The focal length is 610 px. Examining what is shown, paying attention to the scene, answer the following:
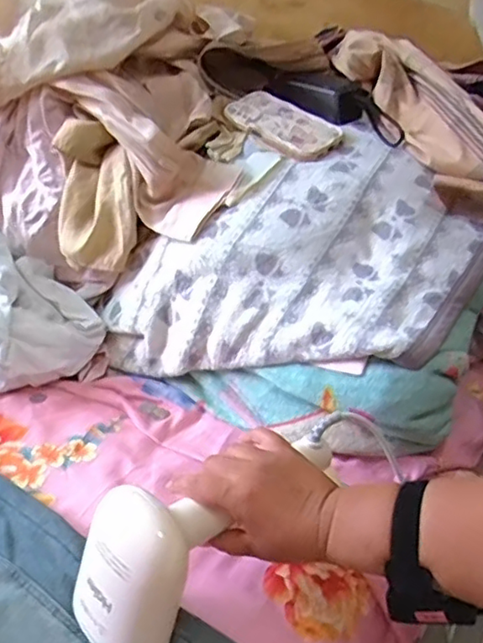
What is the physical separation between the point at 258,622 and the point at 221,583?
4.6 centimetres

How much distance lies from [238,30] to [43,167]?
0.345 metres

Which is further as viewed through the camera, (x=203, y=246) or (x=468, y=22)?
(x=468, y=22)

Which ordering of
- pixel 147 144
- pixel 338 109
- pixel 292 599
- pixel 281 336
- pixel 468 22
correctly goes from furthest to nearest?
pixel 468 22 > pixel 338 109 > pixel 147 144 > pixel 281 336 > pixel 292 599

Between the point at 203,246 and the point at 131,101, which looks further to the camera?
the point at 131,101

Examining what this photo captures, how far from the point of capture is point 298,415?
0.665 metres

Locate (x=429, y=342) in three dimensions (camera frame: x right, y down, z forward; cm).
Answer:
(20.1, 2.3, 63.5)

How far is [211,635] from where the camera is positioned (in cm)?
48.8

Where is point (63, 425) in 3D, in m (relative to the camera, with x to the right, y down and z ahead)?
(-0.196, 0.116, 0.690)

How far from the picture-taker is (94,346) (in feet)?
2.571

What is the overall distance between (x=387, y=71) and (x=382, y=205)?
0.763 ft

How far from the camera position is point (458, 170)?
765 millimetres

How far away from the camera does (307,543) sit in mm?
463

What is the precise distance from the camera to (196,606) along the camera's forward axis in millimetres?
524

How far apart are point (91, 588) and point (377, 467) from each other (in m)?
0.327

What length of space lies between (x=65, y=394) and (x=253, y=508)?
35.5 cm

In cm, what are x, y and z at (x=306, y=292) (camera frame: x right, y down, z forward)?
(7.4, -3.2, 68.3)

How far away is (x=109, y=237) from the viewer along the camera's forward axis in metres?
0.783

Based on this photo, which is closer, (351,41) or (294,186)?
(294,186)

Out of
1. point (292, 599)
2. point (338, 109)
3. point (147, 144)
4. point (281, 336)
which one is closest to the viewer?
point (292, 599)

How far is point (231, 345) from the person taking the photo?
69.4cm

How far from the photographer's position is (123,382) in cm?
75.5

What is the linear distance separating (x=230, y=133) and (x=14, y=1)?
1.101ft
